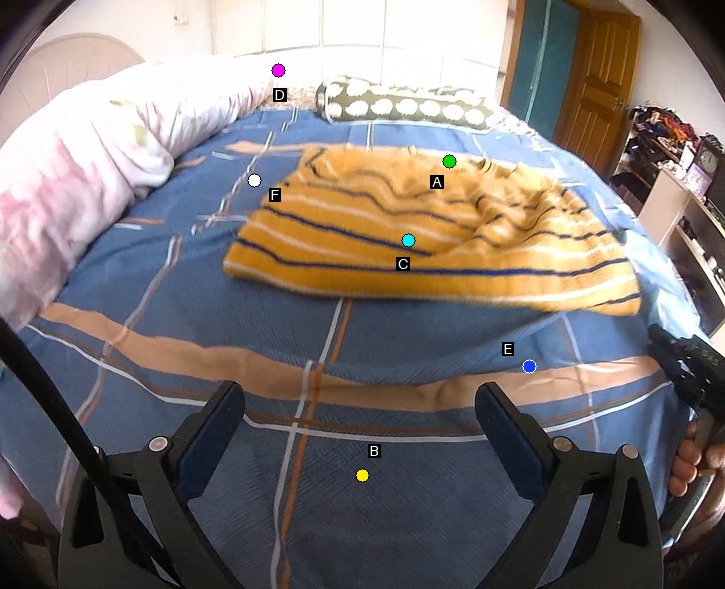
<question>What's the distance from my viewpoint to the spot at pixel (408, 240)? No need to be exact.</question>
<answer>Approximately 22 cm.</answer>
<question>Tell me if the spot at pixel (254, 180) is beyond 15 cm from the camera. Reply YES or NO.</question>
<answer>YES.</answer>
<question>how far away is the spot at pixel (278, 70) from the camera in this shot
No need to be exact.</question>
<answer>Approximately 81 cm.</answer>
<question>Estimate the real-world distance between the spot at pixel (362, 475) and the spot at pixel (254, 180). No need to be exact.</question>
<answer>Approximately 36 cm.</answer>
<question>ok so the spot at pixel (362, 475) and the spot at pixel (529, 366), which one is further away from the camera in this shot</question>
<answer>The spot at pixel (529, 366).</answer>
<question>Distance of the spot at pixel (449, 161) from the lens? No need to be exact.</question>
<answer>Approximately 38 cm.</answer>
